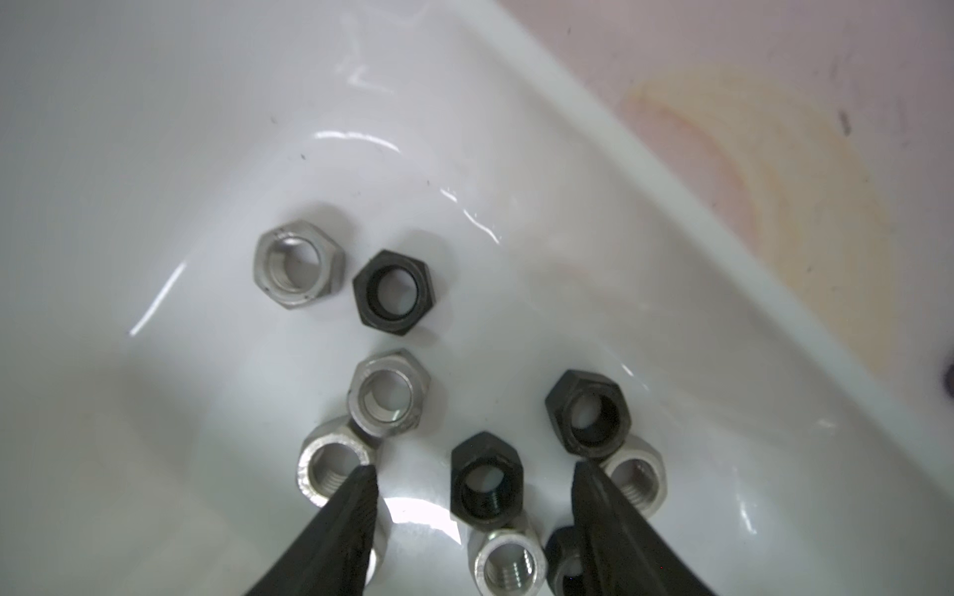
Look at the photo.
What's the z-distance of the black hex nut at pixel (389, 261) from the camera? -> Depth: 105 millimetres.
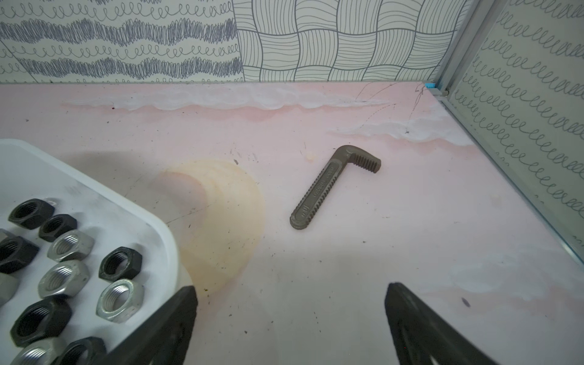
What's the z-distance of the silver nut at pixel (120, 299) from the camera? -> Depth: 154 millimetres.
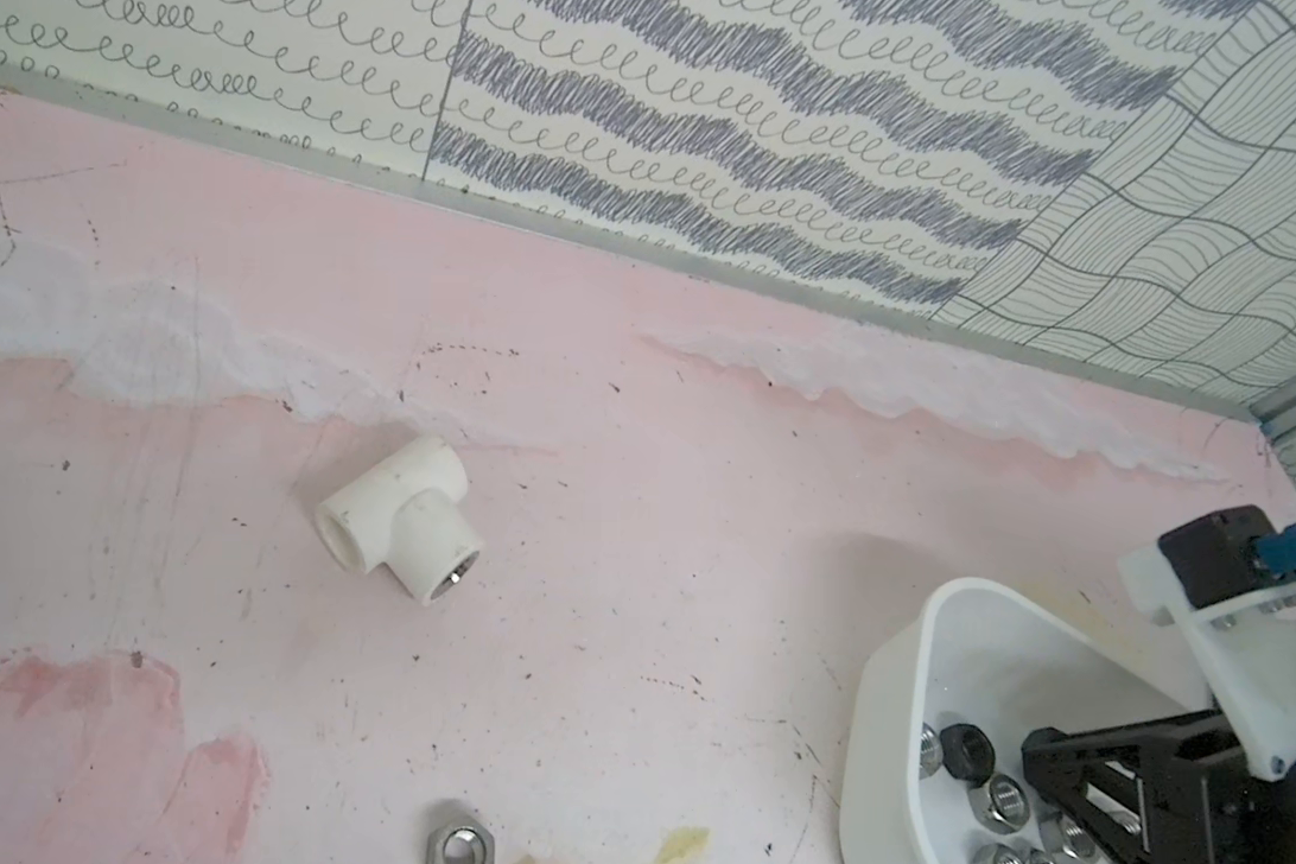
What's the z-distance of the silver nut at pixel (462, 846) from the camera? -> Depth: 302 millimetres.
